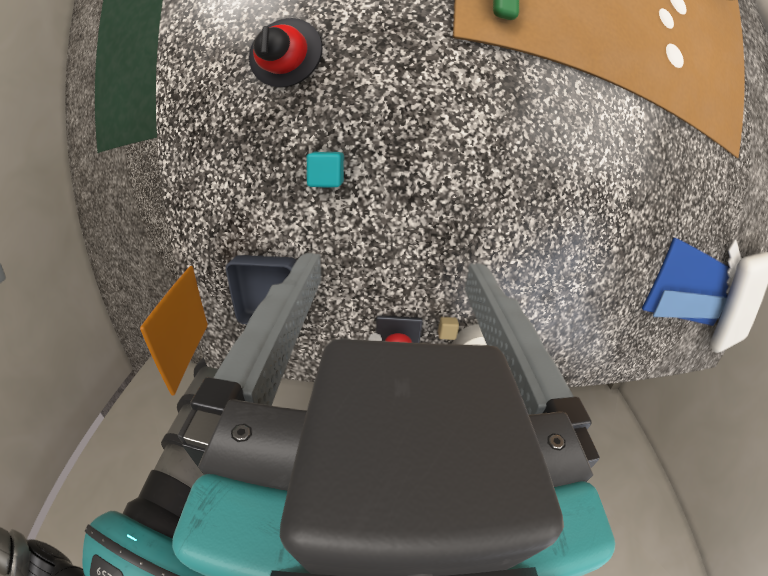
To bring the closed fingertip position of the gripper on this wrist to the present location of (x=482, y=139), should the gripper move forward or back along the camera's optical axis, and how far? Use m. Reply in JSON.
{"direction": "forward", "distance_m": 0.118}

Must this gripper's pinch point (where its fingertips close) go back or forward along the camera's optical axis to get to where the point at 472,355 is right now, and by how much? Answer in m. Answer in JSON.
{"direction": "back", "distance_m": 0.120}

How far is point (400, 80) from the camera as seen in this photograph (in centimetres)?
26.1

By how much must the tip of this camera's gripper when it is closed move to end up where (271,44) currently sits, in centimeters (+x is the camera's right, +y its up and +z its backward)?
(-10.5, 20.6, -3.1)

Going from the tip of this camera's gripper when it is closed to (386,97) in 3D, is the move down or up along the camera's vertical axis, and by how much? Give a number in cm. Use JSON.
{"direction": "up", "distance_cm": 18.3}

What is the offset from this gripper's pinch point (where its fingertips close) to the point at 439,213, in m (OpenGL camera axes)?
(0.055, 0.073, -0.160)

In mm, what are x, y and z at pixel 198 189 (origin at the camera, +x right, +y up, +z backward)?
(-227, 120, -318)

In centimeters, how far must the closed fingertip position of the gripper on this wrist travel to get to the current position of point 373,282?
20.5

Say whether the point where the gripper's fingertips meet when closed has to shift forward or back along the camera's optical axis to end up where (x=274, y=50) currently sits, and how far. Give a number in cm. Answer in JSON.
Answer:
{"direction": "forward", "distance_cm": 3.6}

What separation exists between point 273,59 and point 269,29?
31 millimetres

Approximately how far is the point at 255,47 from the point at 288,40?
0.101ft

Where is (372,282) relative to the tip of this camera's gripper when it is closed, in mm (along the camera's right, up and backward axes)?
(-20, -2, -205)

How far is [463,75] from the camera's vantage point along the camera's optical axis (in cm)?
25.4

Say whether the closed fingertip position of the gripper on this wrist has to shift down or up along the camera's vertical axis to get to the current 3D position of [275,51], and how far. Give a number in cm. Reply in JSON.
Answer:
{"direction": "up", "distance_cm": 20.1}

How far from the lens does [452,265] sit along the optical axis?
1.176 ft

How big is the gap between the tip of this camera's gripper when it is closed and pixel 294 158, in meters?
0.213

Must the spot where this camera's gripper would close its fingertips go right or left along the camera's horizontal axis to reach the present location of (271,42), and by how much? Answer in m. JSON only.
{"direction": "left", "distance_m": 0.105}

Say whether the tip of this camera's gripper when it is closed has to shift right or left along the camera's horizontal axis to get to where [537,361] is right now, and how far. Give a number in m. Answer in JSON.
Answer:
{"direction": "right", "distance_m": 0.046}

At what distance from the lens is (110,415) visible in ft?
3.443

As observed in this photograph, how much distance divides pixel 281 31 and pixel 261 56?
0.030m
